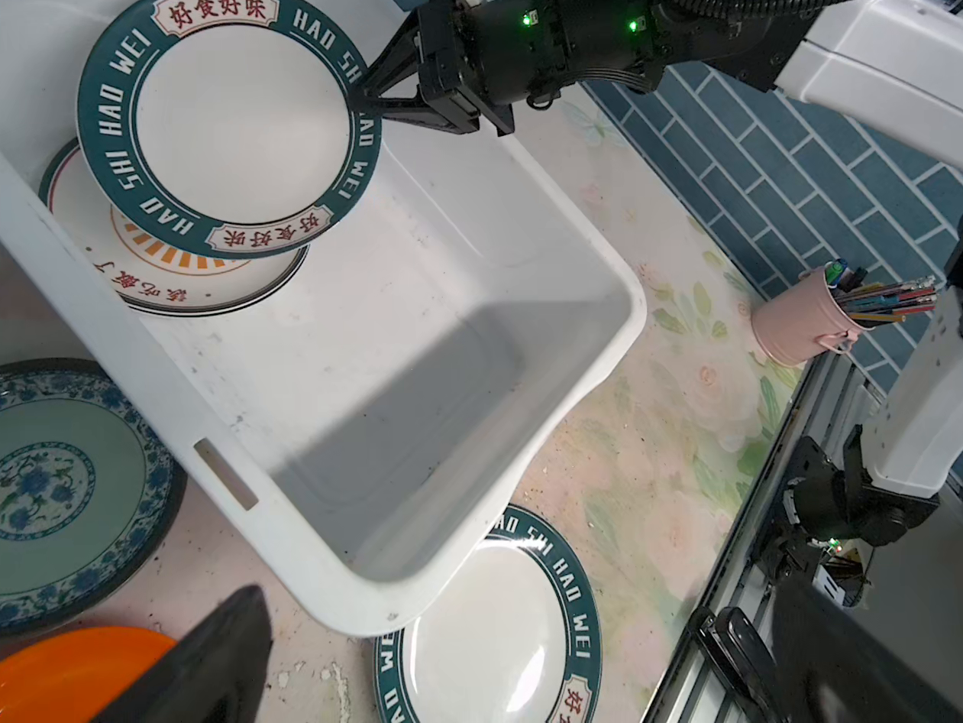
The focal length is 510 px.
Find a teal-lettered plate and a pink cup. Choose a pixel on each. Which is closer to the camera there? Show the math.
Teal-lettered plate: at (495, 657), depth ≈ 38.2 cm
Pink cup: at (800, 323), depth ≈ 66.9 cm
Comparison: 38.2 < 66.9
Answer: teal-lettered plate
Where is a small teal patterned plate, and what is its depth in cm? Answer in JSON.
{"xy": [11, 501], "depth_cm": 30.4}
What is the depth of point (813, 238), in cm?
75.8
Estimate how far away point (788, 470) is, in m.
0.614
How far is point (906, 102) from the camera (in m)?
0.251
